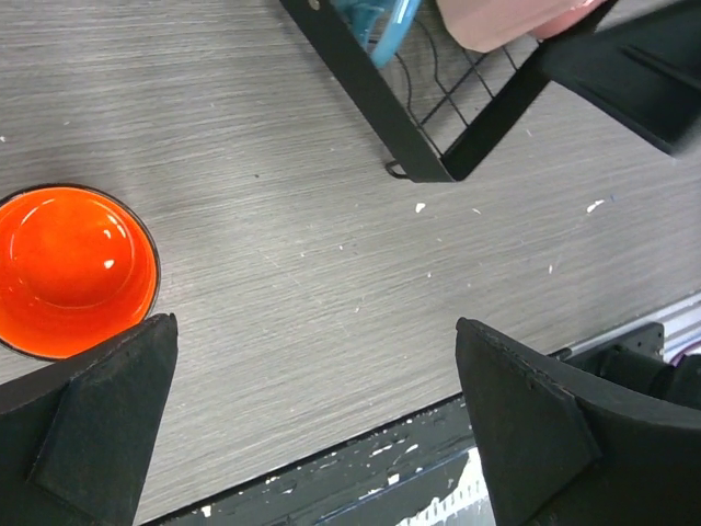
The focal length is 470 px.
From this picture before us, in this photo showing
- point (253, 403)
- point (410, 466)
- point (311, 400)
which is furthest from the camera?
point (410, 466)

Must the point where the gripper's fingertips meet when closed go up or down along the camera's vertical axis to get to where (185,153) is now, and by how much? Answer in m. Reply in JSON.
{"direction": "up", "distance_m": 0.094}

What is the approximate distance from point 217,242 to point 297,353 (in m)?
0.113

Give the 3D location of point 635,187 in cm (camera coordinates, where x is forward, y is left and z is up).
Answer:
(56.0, -32.7, 8.6)

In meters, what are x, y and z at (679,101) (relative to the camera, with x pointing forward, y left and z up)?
(0.194, -0.130, 0.064)

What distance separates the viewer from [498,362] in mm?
113

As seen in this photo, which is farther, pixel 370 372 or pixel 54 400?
pixel 370 372

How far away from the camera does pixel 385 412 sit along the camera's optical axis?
440mm

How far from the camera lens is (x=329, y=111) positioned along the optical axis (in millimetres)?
366

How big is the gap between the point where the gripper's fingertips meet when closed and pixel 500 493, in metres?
0.069

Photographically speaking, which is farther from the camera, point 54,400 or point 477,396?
point 477,396

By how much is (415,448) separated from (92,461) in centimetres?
41.5

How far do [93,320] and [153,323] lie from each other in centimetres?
18.0

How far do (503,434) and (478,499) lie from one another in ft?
1.544

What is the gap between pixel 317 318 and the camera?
39.0 centimetres

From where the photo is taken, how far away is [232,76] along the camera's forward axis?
32.7 cm

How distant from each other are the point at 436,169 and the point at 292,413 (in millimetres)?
228

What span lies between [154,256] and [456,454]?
381 millimetres

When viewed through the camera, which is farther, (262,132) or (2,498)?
(262,132)

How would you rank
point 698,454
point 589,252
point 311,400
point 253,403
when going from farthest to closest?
point 589,252, point 311,400, point 253,403, point 698,454

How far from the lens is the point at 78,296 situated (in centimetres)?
29.6

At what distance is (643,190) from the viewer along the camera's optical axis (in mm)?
568

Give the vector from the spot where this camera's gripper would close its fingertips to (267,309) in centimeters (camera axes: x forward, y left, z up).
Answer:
(21.9, 5.4, -1.8)

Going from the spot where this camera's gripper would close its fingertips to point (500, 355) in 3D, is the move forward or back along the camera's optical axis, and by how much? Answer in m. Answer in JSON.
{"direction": "back", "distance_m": 0.037}

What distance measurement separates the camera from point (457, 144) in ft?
1.270

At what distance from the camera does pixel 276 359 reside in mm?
378

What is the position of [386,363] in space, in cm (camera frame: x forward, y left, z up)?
(43.0, -3.2, -9.1)
